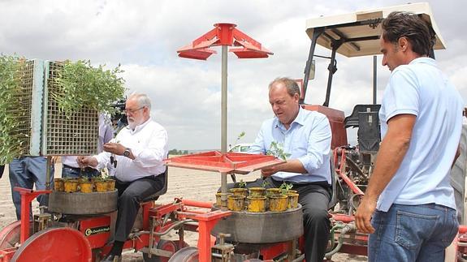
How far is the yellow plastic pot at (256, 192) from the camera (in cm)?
322.4
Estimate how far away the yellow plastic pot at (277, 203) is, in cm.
303.9
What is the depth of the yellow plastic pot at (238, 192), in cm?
324.4
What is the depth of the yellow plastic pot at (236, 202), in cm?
301.2
